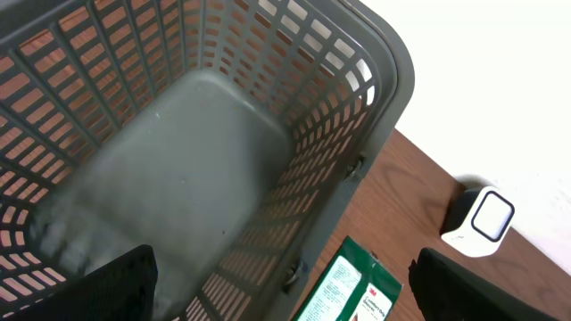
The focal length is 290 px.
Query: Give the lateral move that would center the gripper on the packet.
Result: Roughly 11.1 centimeters to the right for the packet.
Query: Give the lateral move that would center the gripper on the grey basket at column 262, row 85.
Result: Roughly 4.1 centimeters to the left for the grey basket.
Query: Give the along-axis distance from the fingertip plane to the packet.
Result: 26.4 centimeters ahead.
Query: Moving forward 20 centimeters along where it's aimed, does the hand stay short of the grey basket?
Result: Yes.
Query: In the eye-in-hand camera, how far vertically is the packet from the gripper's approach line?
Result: Approximately 34.1 centimeters down.
